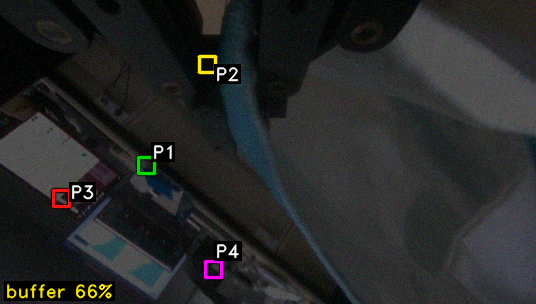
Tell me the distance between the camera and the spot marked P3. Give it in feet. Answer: 5.6 feet
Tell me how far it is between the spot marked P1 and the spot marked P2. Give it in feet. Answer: 5.3 feet
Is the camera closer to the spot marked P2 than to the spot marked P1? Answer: Yes
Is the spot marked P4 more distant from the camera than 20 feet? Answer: No
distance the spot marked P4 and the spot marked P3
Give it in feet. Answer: 3.8 feet
